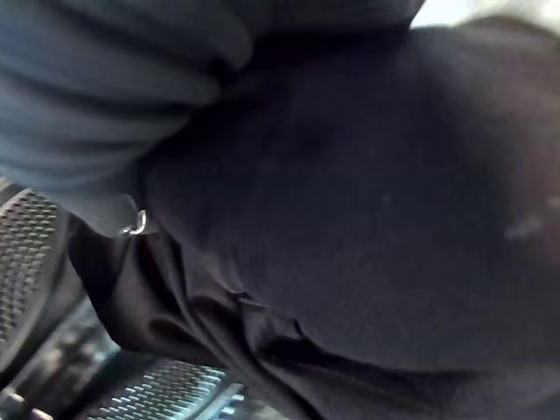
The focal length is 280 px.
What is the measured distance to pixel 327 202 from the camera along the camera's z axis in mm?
89

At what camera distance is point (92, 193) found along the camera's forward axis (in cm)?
9.0

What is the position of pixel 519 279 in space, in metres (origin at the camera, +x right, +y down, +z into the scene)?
(0.071, 0.016, 0.076)

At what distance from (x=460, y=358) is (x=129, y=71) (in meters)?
0.12

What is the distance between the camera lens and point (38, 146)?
7.2 centimetres

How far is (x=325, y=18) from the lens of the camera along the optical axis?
0.08 meters

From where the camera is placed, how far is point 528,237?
7.7 cm

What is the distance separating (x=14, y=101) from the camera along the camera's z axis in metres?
0.06

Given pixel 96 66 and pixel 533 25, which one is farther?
pixel 533 25

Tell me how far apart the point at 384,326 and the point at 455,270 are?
2.7 centimetres

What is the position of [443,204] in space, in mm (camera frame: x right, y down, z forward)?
(55, -6, 85)

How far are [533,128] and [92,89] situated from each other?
5.32 inches

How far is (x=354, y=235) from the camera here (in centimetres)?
8.7

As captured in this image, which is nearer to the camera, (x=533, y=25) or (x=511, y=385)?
(x=511, y=385)

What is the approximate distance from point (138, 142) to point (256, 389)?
0.10 meters

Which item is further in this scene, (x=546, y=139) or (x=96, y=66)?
(x=546, y=139)

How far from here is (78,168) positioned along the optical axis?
0.08 metres
